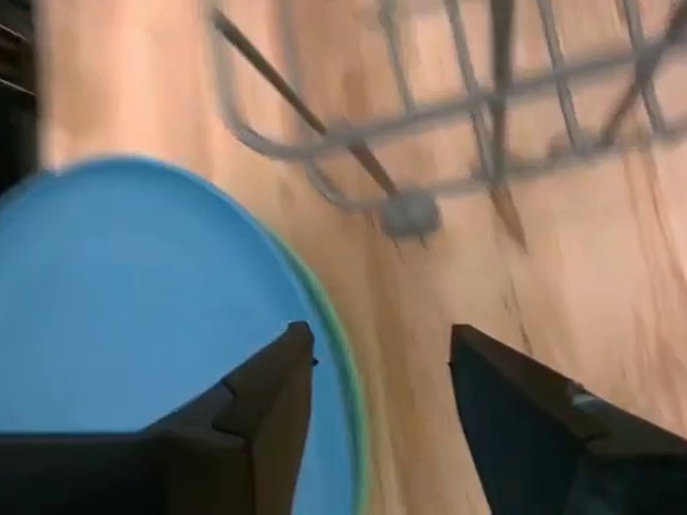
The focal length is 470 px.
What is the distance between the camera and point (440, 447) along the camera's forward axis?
21.1 cm

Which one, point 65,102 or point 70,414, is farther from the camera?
point 65,102

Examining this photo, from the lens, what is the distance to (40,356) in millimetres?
224

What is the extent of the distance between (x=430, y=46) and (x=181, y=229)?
0.154 metres

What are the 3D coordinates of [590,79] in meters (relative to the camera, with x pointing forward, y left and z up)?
(0.207, -0.111, 0.080)

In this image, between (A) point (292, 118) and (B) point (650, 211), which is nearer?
(B) point (650, 211)

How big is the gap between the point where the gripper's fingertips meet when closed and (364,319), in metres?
0.122

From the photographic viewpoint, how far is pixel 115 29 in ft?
1.053

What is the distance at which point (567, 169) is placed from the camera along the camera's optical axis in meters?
0.206

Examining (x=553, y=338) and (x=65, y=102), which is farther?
(x=65, y=102)

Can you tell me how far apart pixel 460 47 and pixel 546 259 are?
0.113 meters

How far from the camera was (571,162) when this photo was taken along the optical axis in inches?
8.08

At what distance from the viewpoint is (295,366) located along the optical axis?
0.267 feet

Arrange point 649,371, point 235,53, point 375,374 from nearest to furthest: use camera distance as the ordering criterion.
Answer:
point 649,371 → point 375,374 → point 235,53

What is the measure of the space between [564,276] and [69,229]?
230 millimetres

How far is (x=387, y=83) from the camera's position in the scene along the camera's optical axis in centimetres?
24.2

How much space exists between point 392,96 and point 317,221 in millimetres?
76

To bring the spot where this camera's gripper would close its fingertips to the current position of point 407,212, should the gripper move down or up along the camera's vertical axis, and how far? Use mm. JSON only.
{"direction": "up", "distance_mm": 41}

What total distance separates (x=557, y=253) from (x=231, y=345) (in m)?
0.147

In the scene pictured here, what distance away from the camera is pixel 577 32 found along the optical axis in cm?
21.0

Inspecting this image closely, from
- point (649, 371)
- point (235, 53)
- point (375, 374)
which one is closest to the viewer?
point (649, 371)

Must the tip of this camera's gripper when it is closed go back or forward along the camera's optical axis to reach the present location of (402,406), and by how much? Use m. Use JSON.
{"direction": "forward", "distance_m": 0.110}

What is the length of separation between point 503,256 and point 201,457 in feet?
0.621

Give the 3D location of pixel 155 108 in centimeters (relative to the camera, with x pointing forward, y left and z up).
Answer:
(29.8, 12.2, 9.7)

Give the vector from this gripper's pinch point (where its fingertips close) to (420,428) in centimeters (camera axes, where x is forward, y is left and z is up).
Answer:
(10.6, -2.6, -6.1)

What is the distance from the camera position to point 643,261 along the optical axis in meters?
0.191

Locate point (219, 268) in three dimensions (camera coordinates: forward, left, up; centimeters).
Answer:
(19.5, 5.2, -0.5)
